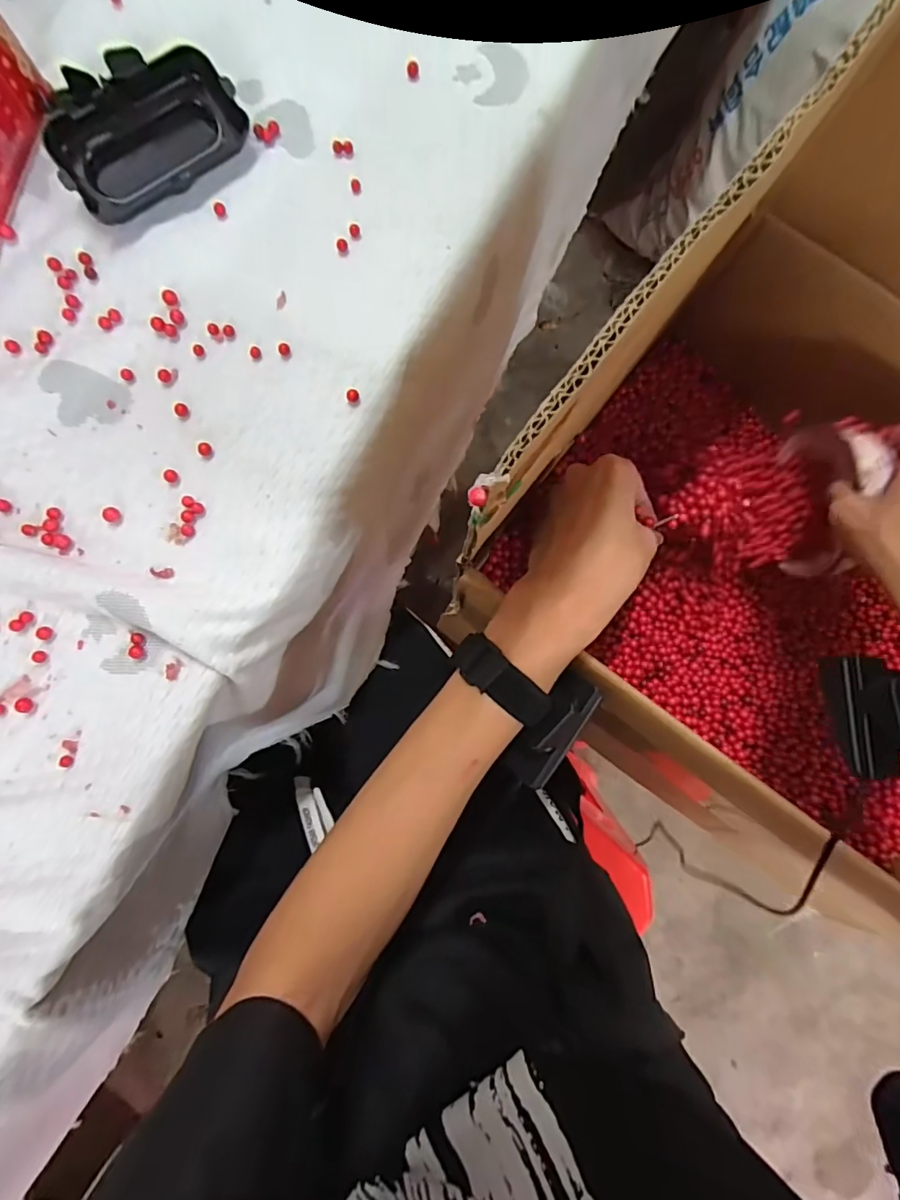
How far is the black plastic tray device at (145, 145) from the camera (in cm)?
31.4
